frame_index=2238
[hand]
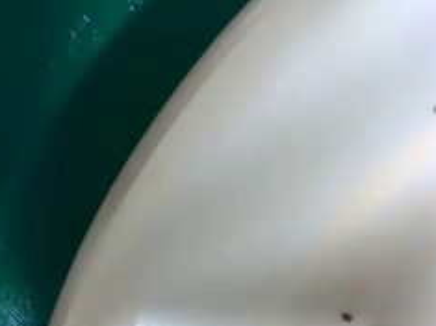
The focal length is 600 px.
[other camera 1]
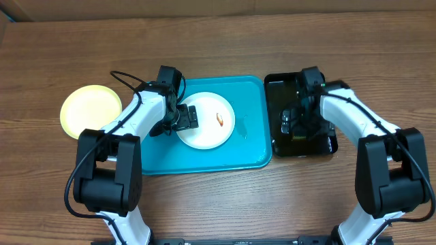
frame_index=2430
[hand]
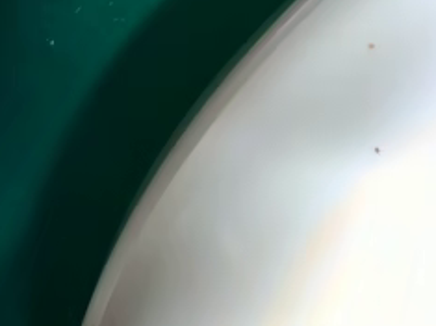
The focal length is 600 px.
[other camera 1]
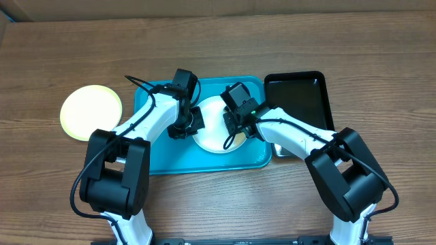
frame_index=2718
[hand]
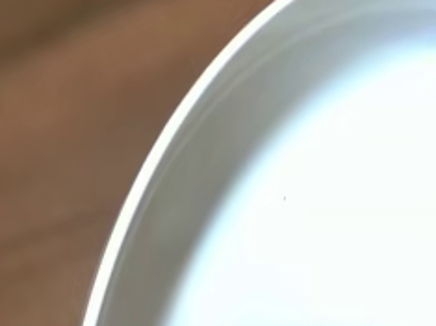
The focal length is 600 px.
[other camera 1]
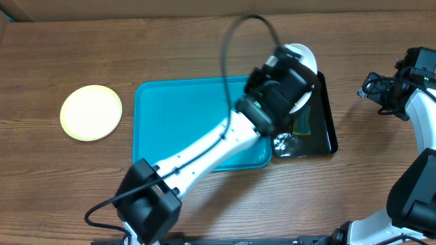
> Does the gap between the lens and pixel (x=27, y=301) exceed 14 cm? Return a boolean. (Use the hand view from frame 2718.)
True
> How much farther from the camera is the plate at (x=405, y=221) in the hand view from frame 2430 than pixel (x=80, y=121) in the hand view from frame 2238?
2.2 cm.
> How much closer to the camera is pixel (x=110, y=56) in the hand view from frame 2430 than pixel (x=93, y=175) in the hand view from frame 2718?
29.8 cm.
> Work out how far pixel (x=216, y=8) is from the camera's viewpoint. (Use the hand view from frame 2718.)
About 43.7 cm.
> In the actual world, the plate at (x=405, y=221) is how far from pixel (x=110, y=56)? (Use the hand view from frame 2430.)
About 5.5 cm.
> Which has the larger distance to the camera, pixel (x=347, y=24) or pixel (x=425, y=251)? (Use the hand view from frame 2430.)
Pixel (x=425, y=251).
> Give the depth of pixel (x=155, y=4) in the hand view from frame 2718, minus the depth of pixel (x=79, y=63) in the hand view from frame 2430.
37.0 cm.
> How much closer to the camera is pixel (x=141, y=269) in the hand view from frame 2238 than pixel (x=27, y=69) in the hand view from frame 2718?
34.2 cm.
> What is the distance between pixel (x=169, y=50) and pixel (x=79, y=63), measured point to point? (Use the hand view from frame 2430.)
About 1.2 cm.
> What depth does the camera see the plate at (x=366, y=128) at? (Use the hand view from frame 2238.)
About 9.6 cm.
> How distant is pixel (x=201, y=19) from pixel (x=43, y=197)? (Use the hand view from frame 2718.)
About 16.8 cm.
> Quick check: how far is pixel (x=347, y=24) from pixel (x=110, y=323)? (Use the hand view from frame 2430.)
About 5.5 cm.
